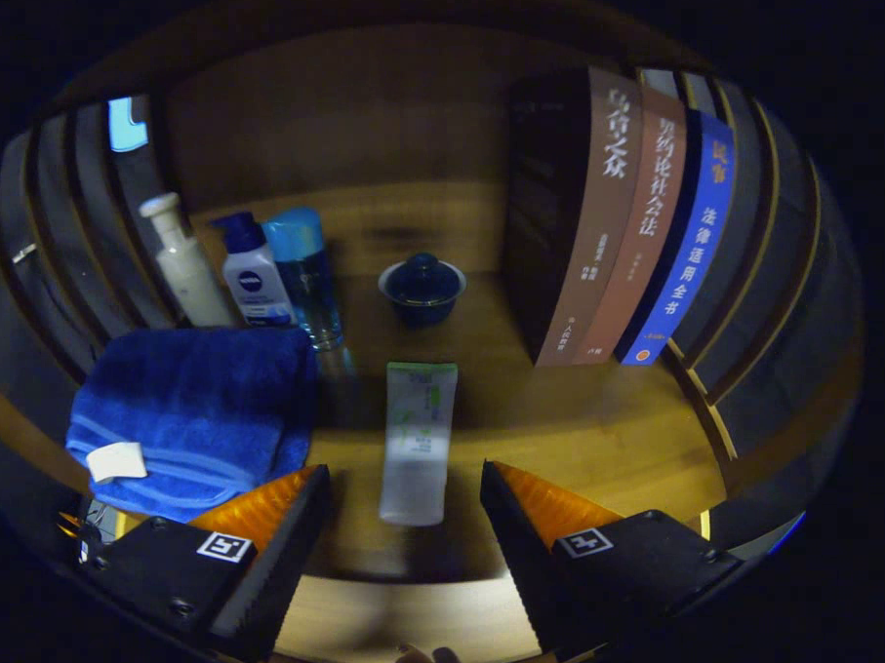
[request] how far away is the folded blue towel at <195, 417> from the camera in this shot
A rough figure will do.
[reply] Somewhere near 6 inches.
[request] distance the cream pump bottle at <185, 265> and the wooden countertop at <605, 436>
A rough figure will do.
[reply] 14 inches or so.
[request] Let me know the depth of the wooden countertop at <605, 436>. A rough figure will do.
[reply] The camera is 8 inches from the wooden countertop at <605, 436>.
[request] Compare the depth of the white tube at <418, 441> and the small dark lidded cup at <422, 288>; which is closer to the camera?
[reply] The white tube, by the look of it.
